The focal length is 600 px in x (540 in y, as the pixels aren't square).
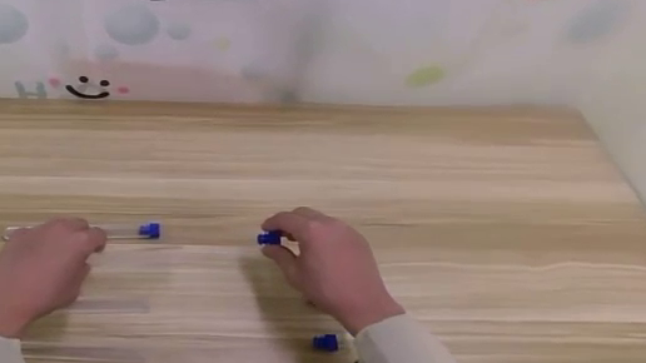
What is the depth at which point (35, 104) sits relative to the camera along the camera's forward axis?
2.252ft

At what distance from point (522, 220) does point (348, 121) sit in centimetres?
22.1

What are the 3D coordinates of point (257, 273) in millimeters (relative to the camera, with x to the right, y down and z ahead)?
(-66, 100, 618)

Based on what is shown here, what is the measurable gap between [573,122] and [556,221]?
173 mm

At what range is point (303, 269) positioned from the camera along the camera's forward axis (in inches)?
20.36

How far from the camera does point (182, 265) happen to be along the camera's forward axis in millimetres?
604

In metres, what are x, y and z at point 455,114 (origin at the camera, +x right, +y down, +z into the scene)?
(0.163, -0.096, 0.817)

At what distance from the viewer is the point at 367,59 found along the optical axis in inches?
28.08

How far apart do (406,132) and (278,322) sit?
1.044 ft

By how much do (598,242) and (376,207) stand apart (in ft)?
0.775

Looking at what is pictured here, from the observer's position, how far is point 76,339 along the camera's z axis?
538 mm

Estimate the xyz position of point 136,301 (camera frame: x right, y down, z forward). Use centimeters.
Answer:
(-17.8, 12.9, 57.5)

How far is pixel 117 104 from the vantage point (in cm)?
71.1

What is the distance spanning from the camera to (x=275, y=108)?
0.775 meters

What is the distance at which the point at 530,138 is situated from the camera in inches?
32.22

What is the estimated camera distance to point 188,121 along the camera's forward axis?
721mm
